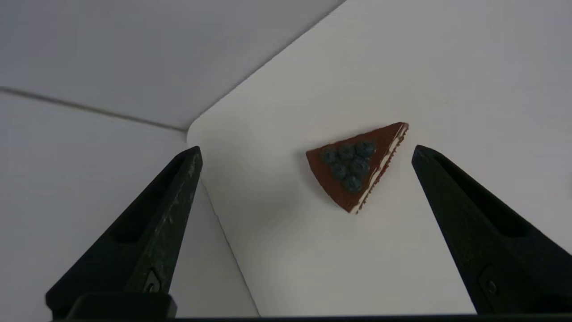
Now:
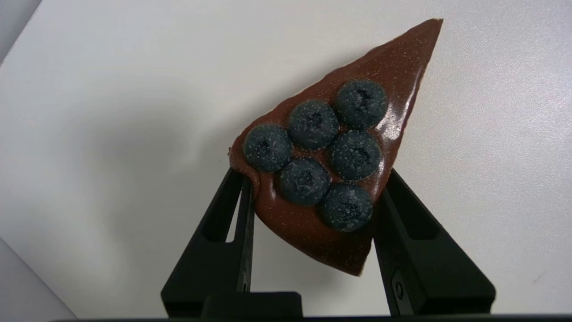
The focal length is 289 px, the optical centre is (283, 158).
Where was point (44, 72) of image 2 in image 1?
[239, 100]
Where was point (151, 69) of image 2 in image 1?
[290, 111]
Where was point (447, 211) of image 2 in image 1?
[418, 216]
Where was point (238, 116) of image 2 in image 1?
[326, 142]
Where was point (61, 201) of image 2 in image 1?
[225, 162]
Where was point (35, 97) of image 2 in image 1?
[231, 110]
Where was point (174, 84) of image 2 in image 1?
[299, 120]
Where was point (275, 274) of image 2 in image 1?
[322, 227]
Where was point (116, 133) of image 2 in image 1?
[264, 136]
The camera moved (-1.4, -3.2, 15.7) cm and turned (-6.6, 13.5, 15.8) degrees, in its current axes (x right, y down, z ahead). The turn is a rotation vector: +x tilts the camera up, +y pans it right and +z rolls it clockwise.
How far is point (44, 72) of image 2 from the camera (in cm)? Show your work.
Match in image 1: (239, 100)
Lens distortion: small
With the camera's turn undone = (239, 100) rotated by (6.6, -13.5, -15.8) degrees = (143, 85)
Disparity in x = 143 - 44 = 99 px
Pixels from centre = 143 - 283 = -140 px
Depth = (focal length × move right - pixels from centre × move ahead) / disparity = (289 × (-1.4) - (-140) × 15.7) / 99 = (-404.6 - (-2198)) / 99 = 1793.4 / 99 = 18.1 cm
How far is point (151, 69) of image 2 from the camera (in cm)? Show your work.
Match in image 1: (290, 111)
Lens distortion: small
With the camera's turn undone = (290, 111) rotated by (6.6, -13.5, -15.8) degrees = (202, 84)
Disparity in x = 202 - 151 = 51 px
Pixels from centre = 202 - 283 = -81 px
Depth = (focal length × move right - pixels from centre × move ahead) / disparity = (289 × (-1.4) - (-81) × 15.7) / 51 = (-404.6 - (-1271.7)) / 51 = 867.1 / 51 = 17.0 cm
